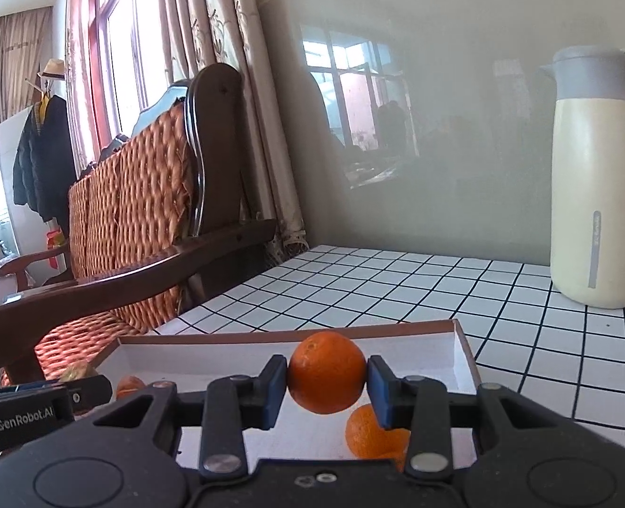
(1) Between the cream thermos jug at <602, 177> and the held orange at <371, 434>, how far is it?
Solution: Roughly 307 mm.
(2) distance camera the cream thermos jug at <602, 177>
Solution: I'd estimate 243 mm.
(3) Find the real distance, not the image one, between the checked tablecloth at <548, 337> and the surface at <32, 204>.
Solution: It's about 2554 mm.
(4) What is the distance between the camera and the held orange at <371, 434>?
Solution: 177 mm.
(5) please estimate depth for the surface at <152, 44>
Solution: Roughly 1146 mm from the viewpoint.
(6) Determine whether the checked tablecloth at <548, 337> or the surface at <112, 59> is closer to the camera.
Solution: The closer one is the checked tablecloth at <548, 337>.
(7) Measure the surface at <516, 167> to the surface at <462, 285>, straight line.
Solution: 194 mm
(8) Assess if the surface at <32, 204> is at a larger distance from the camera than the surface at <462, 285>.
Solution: yes
